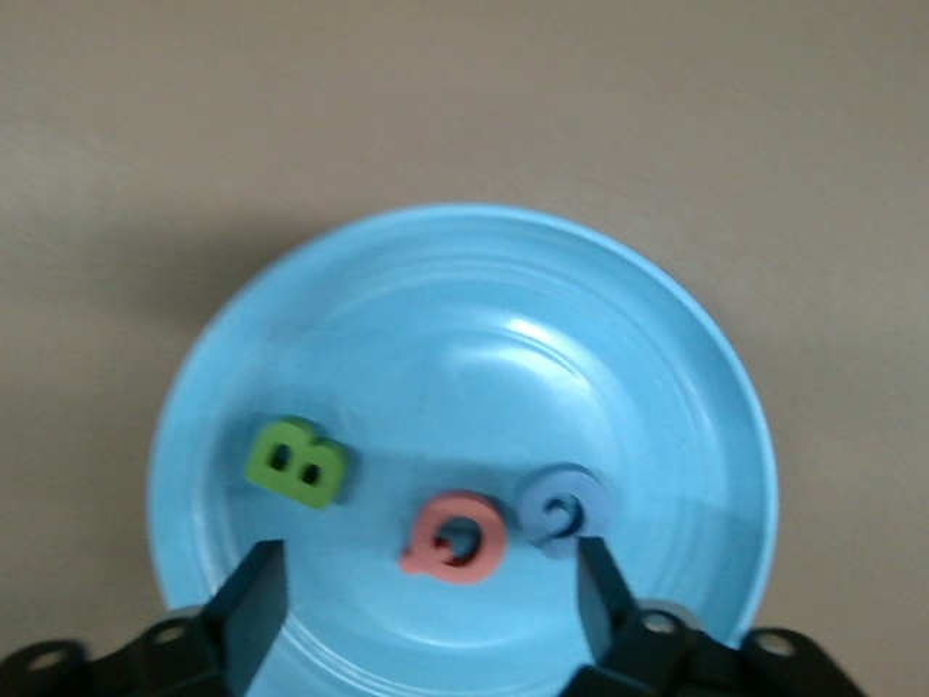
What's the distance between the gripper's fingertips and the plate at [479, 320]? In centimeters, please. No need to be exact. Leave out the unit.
8

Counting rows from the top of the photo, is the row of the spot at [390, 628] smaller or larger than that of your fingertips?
larger

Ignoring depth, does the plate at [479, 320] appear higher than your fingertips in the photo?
yes

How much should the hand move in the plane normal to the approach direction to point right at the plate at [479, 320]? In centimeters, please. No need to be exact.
right by 2 / up by 7

